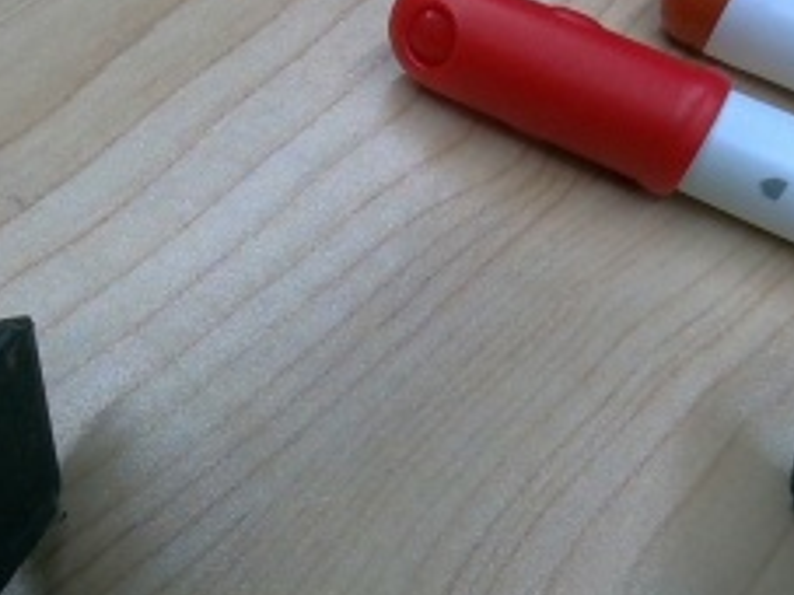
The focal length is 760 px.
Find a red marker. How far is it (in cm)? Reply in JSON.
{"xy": [522, 61], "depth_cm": 10.3}
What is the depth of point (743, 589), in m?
0.092
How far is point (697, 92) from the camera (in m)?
0.099
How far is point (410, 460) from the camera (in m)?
0.098
